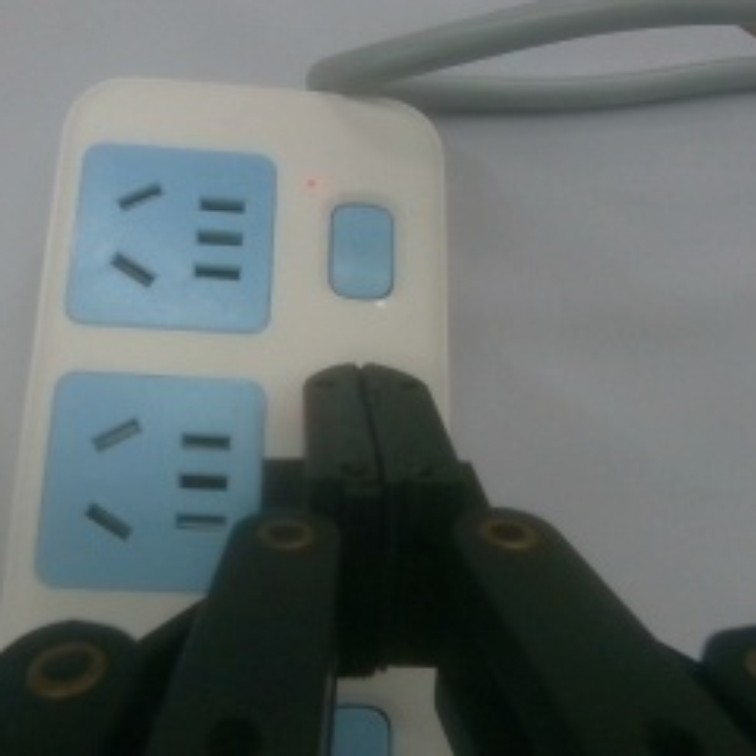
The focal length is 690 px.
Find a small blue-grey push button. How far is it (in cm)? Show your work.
Position in the image: (360, 269)
Endpoints: (332, 252), (392, 252)
Span in the image = 392 - 332 = 60 px
Real span ≈ 1.1 cm
Depth = focal length · real span / span in the image = 690 · 1.1 / 60 = 12.7 cm
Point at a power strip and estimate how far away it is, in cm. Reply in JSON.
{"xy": [247, 259], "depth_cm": 11.9}
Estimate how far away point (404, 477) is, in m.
0.08
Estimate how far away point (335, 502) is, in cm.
7.7
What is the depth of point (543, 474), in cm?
14.5
